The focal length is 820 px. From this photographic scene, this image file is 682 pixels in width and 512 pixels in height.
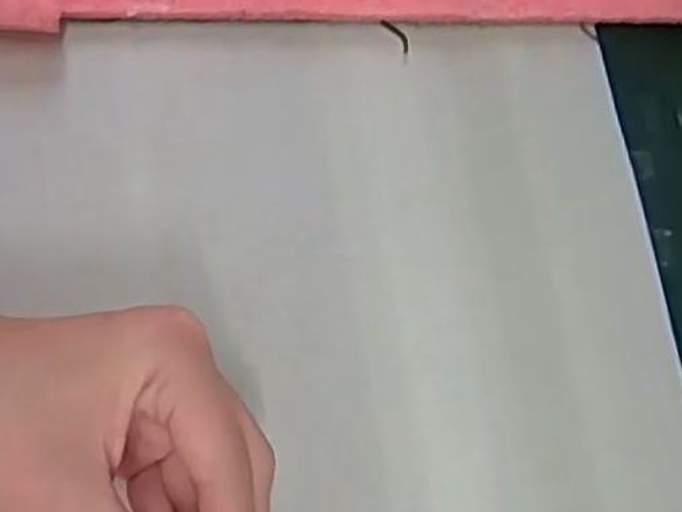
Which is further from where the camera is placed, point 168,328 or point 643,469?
point 643,469

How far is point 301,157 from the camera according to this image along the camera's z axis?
316 mm

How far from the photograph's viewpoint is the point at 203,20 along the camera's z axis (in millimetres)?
312

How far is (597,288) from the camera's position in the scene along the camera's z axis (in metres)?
0.325

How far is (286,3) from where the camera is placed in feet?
1.014

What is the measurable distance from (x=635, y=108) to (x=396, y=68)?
93 mm

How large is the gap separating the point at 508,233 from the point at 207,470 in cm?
15.9

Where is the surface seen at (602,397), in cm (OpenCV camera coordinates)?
(9.1, 5.0, 31.8)

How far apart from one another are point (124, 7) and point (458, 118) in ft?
0.445

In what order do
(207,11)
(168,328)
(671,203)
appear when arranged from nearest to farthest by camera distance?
(168,328) → (207,11) → (671,203)

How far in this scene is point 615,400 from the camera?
0.319 metres

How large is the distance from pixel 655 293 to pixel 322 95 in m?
0.142

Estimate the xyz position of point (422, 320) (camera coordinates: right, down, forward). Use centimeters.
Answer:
(2.8, 2.4, 31.5)

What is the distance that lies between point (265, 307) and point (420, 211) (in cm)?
7.0

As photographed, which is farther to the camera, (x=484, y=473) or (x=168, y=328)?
(x=484, y=473)

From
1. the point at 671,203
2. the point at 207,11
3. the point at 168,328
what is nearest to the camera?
the point at 168,328

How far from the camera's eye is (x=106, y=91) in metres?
0.303

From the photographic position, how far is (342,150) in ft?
1.050

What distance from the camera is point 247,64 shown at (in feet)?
1.038

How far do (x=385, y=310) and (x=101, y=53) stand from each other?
0.147m

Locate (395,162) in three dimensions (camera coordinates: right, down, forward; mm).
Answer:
(19, -36, 323)

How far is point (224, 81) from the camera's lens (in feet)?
1.025
